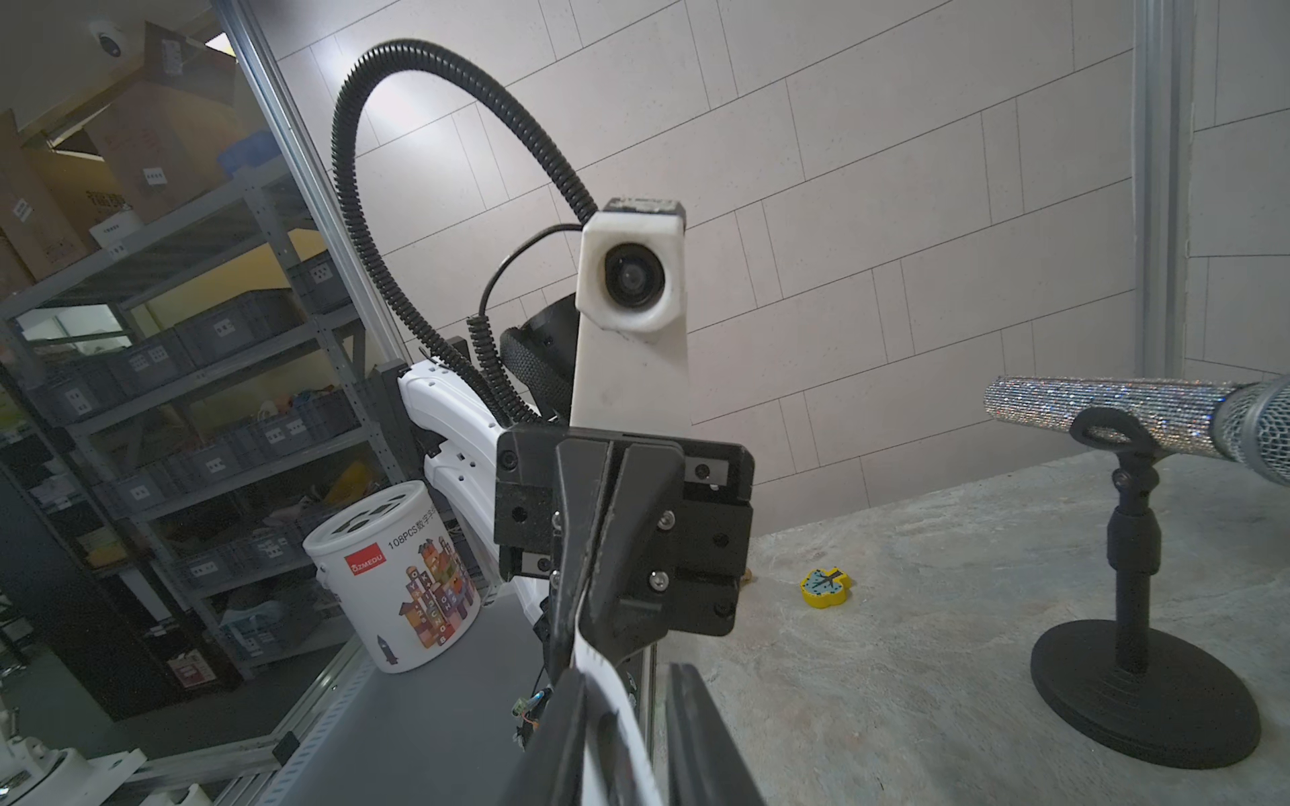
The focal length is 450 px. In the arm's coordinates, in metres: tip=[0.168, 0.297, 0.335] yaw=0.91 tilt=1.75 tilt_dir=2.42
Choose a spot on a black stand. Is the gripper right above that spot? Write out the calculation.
Black stand: at (1133, 558)
Where the gripper would land: below the image
Offset right in the image: about 0.297 m
Offset up in the image: about 0.193 m
Image right, in the arm's axes = (cos(yaw), sin(yaw)) = (cos(0.91), sin(0.91)) = (0.614, 0.790)
Image up, in the arm's axes = (-sin(yaw), cos(yaw)) = (-0.790, 0.614)
Move = offset right * image right + offset up * image up = 0.297 * (0.614, 0.790) + 0.193 * (-0.790, 0.614) = (0.030, 0.353) m
New position = tip + move = (0.168, 0.297) + (0.030, 0.353) = (0.198, 0.650) m
Distance to move = sqrt(0.030^2 + 0.353^2) = 0.354 m
Lined up (within 0.02 m)? 0.354 >= 0.02, so no
